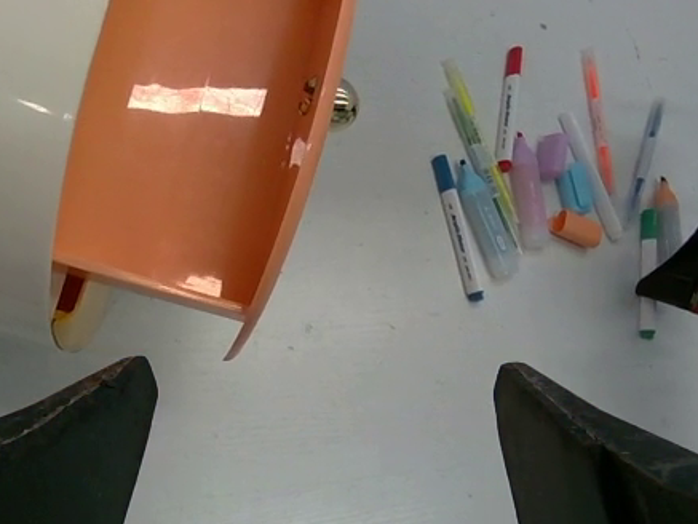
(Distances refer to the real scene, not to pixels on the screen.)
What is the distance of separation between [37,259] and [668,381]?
1.742 ft

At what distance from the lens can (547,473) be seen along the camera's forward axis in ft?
0.359

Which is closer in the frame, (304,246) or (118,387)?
(118,387)

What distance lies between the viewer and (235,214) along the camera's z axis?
0.263m

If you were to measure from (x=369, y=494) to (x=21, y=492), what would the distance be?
1.234 feet

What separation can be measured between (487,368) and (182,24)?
1.115 feet

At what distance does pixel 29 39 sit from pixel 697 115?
650 mm

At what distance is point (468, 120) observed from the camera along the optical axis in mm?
540

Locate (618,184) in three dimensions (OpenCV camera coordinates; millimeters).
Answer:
(251, -72, 589)

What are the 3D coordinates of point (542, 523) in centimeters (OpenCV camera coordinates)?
(3.5, 4.8, 11.1)

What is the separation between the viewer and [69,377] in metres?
0.390

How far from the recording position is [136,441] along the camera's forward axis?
0.139 metres

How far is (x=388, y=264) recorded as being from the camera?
487mm

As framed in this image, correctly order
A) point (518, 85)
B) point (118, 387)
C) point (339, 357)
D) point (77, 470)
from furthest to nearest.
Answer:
point (518, 85)
point (339, 357)
point (118, 387)
point (77, 470)

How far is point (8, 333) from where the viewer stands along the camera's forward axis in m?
0.254

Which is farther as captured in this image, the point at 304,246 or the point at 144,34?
the point at 304,246

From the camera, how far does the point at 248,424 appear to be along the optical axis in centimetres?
42.1

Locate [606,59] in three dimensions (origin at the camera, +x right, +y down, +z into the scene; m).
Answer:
(0.250, -0.196, 0.622)

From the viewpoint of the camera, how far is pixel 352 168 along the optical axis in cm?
49.7

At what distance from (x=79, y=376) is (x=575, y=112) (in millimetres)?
481

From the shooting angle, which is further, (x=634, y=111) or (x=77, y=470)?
(x=634, y=111)

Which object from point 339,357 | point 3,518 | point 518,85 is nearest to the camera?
point 3,518

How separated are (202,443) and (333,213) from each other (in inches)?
7.61
